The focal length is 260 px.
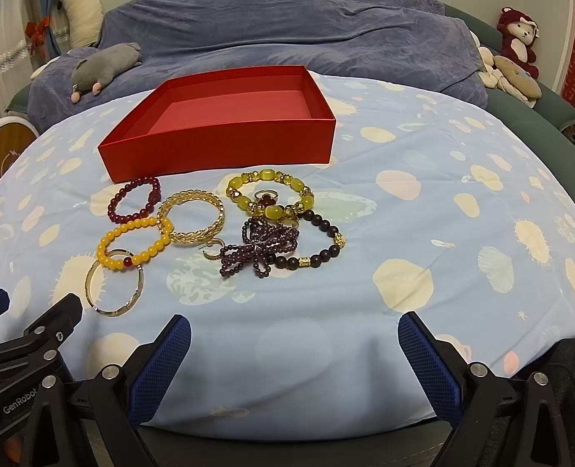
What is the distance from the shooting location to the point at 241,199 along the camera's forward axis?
0.209 metres

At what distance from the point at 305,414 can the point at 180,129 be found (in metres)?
0.238

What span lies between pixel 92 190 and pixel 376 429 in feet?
1.144

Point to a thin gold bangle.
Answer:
(95, 308)

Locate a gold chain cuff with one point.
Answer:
[215,228]

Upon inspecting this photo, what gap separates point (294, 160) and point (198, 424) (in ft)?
0.750

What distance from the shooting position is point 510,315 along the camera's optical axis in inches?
5.40

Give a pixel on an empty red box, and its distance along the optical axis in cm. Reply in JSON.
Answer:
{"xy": [219, 141], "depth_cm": 22.0}

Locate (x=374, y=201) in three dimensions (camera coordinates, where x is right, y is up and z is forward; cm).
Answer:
(7.6, 2.9, 21.6)

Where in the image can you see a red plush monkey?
(518,37)

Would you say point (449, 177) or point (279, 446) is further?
point (449, 177)

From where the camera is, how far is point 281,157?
9.45 inches

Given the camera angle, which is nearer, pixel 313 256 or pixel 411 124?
pixel 313 256

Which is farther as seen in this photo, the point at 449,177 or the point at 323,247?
the point at 449,177

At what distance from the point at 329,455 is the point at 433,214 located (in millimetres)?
207

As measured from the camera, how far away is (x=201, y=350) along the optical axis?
0.134 metres

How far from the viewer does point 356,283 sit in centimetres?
16.4

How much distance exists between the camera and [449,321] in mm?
141

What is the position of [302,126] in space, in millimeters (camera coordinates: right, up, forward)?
(13, 95, 216)

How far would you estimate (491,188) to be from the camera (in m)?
0.242

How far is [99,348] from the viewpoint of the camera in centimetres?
12.7
